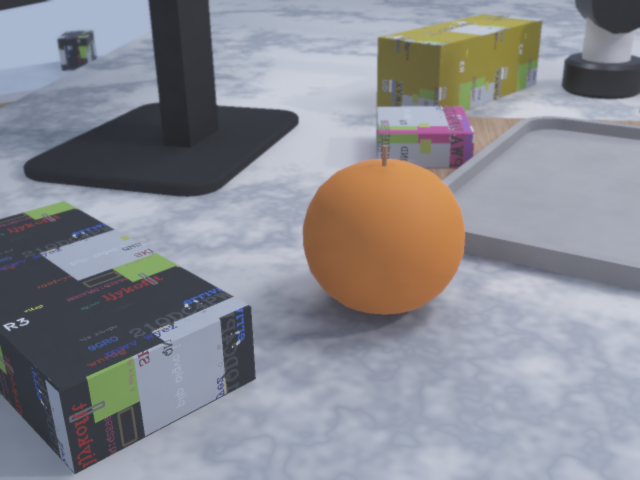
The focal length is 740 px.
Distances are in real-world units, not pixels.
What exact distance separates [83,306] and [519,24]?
0.610 meters

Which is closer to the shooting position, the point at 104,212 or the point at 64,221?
the point at 64,221

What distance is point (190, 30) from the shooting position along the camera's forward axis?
0.594m

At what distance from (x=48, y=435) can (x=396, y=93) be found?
52.5 centimetres

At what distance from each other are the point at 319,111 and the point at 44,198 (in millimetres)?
307

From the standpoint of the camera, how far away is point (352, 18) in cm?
133.8

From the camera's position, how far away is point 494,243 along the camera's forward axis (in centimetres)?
43.4

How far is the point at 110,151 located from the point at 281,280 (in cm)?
26.2

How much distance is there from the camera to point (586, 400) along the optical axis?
1.036 feet

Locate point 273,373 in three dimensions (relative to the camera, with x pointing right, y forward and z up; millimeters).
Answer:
(-21, 338, -61)

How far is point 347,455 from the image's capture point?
28.7 centimetres

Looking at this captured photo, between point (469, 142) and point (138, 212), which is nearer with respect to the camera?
point (138, 212)

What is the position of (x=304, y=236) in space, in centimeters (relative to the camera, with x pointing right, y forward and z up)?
(-0.8, 37.0, 0.2)

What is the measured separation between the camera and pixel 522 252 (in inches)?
16.82

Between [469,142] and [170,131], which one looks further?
[170,131]

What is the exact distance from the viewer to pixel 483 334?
14.37 inches

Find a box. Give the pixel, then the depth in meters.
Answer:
(425, 135), 0.575 meters

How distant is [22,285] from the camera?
1.105 feet
